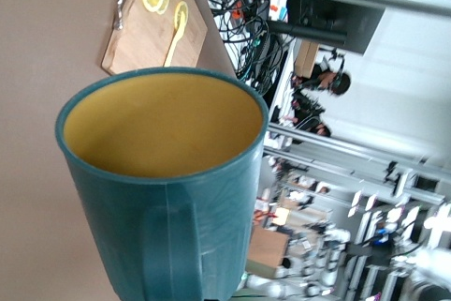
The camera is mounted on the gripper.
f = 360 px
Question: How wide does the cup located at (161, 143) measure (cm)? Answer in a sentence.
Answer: The cup located at (161, 143) has a width of 6.5 cm.

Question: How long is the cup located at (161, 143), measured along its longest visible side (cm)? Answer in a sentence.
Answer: Tip to tip, the cup located at (161, 143) measures about 10.6 cm.

